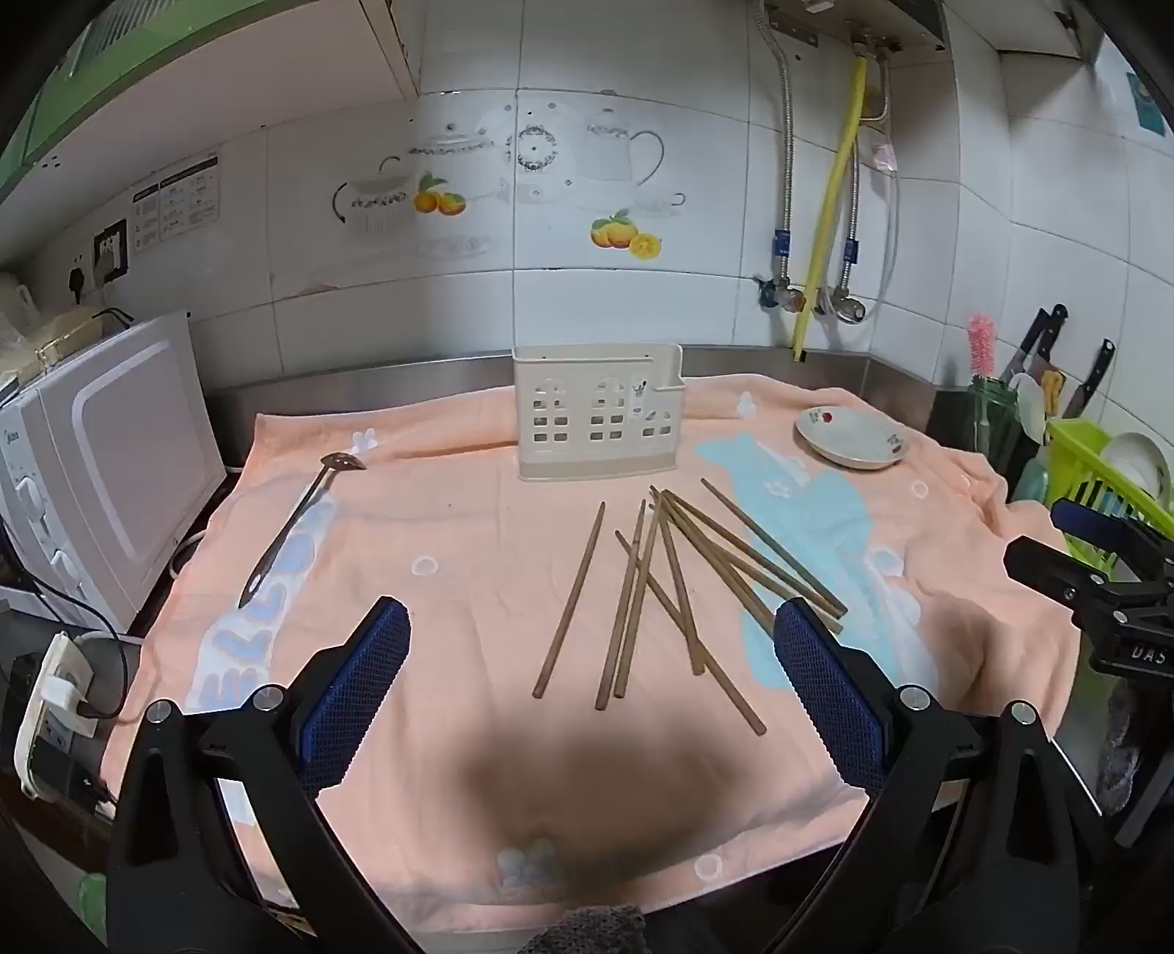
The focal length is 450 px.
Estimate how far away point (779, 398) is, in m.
0.671
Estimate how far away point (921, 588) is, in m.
0.347
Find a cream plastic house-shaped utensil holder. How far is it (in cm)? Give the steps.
Location: (596, 409)
Opposite edges: (517, 413), (681, 409)
Span in pixels = √((681 - 517)² + (413 - 409)²) = 164 px
Physical span ≈ 18.5 cm
Depth = focal length · physical span / span in pixels = 450 · 18.5 / 164 = 50.8 cm
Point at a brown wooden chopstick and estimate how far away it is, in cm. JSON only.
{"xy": [585, 564], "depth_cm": 39.2}
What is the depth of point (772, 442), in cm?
63.0
